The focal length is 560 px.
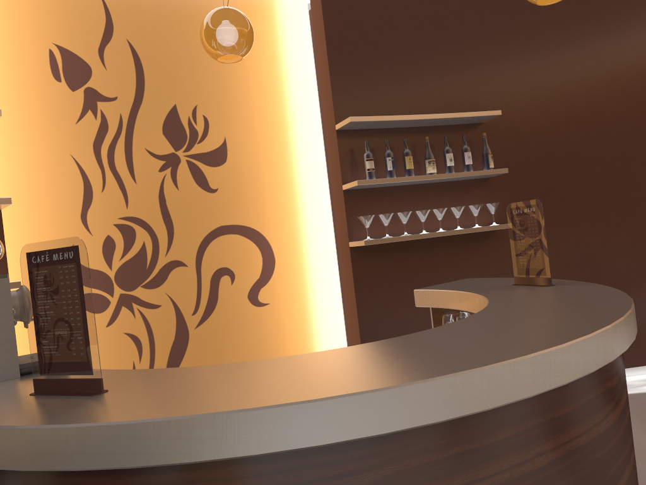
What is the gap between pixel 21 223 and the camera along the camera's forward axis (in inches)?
147

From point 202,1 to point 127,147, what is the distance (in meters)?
1.36

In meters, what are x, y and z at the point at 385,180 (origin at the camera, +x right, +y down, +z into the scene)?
(0.44, -0.44, 3.97)

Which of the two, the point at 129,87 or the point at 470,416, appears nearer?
the point at 470,416

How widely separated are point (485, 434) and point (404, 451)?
0.22 m

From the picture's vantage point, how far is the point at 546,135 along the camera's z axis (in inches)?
182

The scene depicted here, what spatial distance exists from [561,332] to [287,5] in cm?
414

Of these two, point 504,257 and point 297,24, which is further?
point 297,24

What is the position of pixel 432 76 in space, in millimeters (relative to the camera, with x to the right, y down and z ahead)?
(863, -1311, 4413)

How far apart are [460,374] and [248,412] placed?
1.55 feet

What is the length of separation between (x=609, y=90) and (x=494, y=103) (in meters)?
1.02

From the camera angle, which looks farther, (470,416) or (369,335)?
(369,335)

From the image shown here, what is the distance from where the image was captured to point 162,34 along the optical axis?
428 centimetres

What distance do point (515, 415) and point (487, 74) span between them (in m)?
3.73

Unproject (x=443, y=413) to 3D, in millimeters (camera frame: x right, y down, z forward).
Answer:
(265, 376, 1229)

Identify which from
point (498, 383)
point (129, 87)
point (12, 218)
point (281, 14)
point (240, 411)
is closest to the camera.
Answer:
point (240, 411)

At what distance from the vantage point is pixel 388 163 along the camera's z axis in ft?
13.4

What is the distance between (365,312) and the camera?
13.6 feet

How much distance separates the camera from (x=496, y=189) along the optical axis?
452 centimetres

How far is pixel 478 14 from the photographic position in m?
4.53

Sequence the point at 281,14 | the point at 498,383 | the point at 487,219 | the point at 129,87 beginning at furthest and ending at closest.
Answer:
the point at 281,14
the point at 487,219
the point at 129,87
the point at 498,383

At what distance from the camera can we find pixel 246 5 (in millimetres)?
4656

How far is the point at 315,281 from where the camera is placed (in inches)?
190
